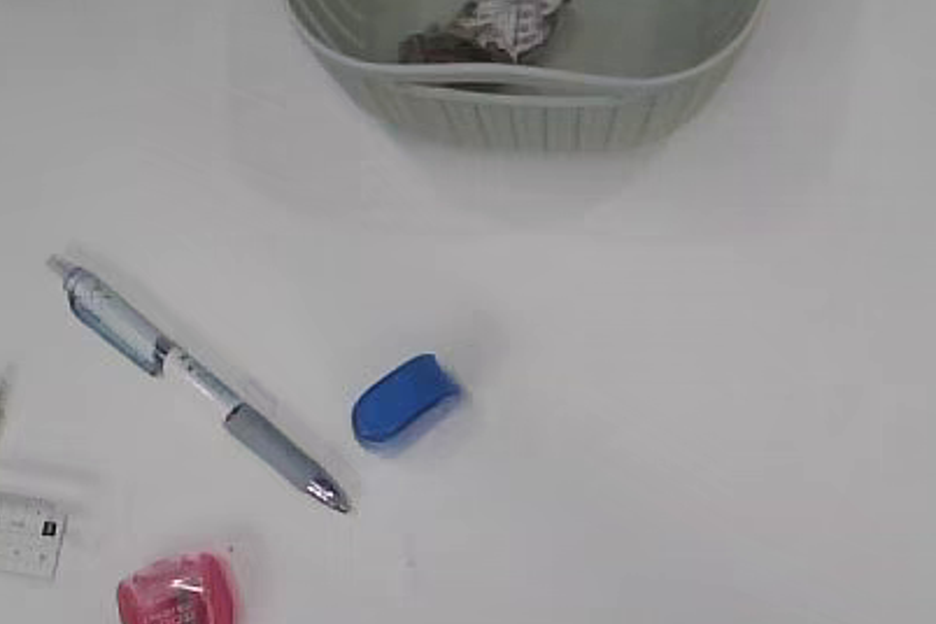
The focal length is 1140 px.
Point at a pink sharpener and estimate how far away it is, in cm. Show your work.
Location: (178, 611)
Endpoints: (122, 623), (239, 600)
Size in pixels = √((239 - 122)² + (623 - 600)²) = 119 px
True size ≈ 4.1 cm
Depth = focal length · true size / size in pixels = 1140 · 4.1 / 119 = 39.3 cm
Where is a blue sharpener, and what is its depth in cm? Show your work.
Location: (408, 399)
Endpoints: (354, 438), (447, 371)
Size in pixels = √((447 - 354)² + (438 - 371)²) = 115 px
True size ≈ 4.0 cm
Depth = focal length · true size / size in pixels = 1140 · 4.0 / 115 = 39.7 cm
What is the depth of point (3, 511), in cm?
43.4
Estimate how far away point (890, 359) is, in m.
0.406
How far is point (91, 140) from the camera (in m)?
0.448
